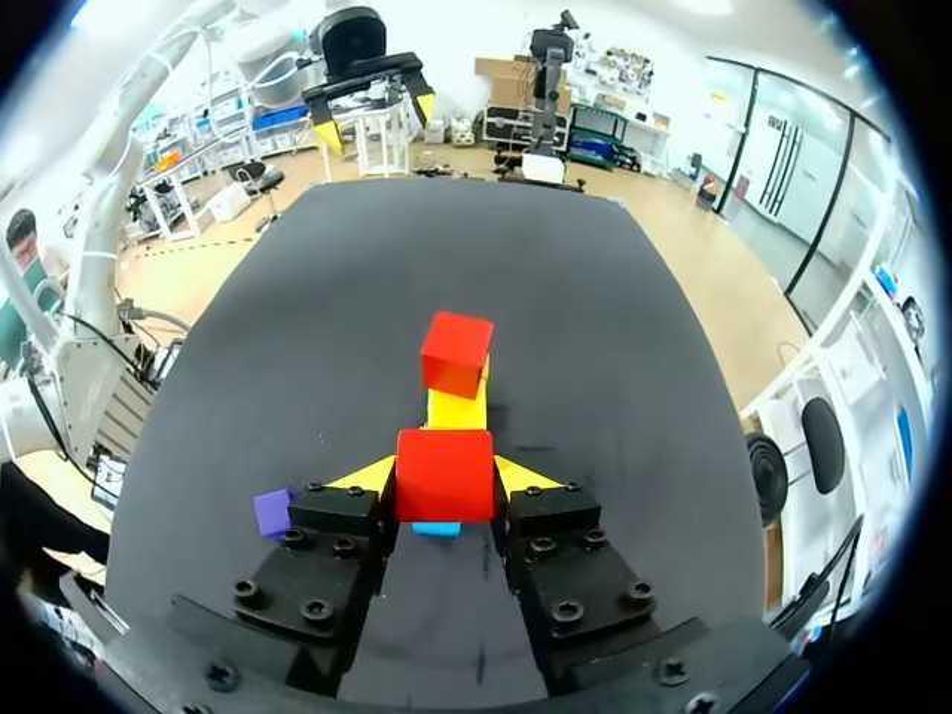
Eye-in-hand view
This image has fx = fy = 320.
Width-wise, the red cube at pixel x=454, y=350 comes in at 30 millimeters.
